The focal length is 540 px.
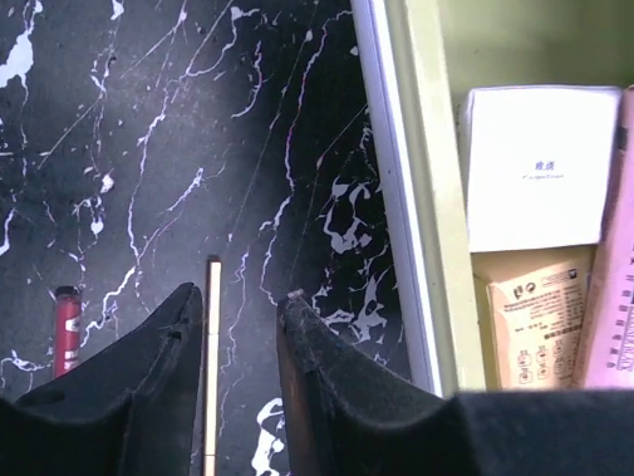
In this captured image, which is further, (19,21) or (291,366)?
(19,21)

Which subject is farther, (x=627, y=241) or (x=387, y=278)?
(x=387, y=278)

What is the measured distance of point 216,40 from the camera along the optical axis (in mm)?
264

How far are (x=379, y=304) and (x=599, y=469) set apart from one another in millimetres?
299

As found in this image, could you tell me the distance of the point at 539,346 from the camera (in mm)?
227

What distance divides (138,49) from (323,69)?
0.10 meters

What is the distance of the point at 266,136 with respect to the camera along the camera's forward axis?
0.933ft

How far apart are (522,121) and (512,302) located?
0.236 ft

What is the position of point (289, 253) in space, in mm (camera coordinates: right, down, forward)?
(-16, 8, 303)

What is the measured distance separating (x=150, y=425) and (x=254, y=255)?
0.22m

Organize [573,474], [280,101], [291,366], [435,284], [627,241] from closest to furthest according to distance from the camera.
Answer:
[573,474] < [291,366] < [435,284] < [627,241] < [280,101]

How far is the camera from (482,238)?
0.19 m

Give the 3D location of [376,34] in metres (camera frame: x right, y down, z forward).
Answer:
(0.016, -0.058, 0.157)

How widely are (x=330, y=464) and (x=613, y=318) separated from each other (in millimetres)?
181

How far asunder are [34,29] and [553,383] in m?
0.27

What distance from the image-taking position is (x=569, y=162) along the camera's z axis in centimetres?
19.5

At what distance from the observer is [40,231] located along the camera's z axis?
25.1 cm

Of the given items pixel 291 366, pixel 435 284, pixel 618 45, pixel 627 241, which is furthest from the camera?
pixel 618 45

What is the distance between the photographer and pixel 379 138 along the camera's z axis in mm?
173

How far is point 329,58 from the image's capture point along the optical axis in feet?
0.95

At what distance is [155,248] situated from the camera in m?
0.27

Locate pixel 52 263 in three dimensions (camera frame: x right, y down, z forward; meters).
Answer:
(-0.132, 0.013, 0.256)

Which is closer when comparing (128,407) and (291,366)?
(128,407)
